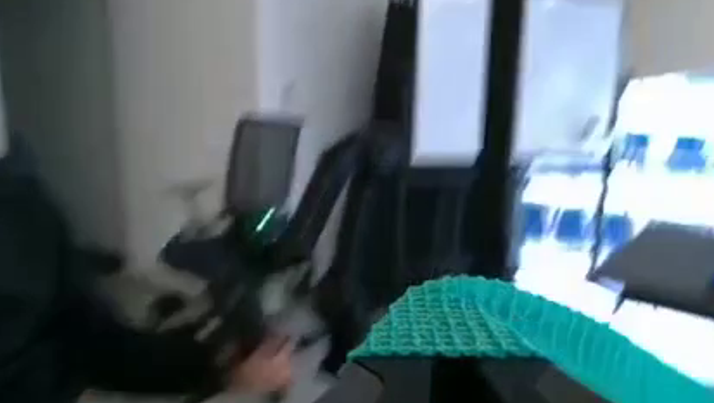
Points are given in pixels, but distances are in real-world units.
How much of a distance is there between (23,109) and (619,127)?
345.9 cm

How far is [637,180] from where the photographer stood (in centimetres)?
315.7

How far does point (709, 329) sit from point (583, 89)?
7.952ft

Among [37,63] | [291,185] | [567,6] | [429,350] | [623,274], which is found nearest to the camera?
[429,350]

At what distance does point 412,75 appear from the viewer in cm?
287.6

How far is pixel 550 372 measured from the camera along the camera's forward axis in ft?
0.229

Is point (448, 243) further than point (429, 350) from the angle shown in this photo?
Yes

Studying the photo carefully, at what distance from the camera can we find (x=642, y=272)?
101.4cm

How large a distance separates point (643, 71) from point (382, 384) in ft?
11.487

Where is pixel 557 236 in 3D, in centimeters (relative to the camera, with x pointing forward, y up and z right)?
(332.7, -21.2, 122.3)

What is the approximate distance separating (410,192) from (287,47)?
0.988m

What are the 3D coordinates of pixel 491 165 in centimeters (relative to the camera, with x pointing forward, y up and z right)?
(69.0, 4.5, 16.9)

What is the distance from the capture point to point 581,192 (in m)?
3.241

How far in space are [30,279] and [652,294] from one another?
943mm

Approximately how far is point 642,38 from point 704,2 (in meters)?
0.336

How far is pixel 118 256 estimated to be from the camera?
367.1 cm

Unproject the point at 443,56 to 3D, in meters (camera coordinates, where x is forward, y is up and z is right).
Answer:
(2.848, 0.739, 0.445)

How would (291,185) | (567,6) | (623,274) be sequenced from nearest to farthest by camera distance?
(623,274) → (291,185) → (567,6)

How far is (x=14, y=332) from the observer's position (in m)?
0.616

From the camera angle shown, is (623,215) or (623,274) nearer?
(623,274)

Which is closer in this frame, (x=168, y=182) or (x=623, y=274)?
(x=623, y=274)

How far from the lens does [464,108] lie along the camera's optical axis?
115.28 inches

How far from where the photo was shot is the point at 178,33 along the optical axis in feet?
10.109
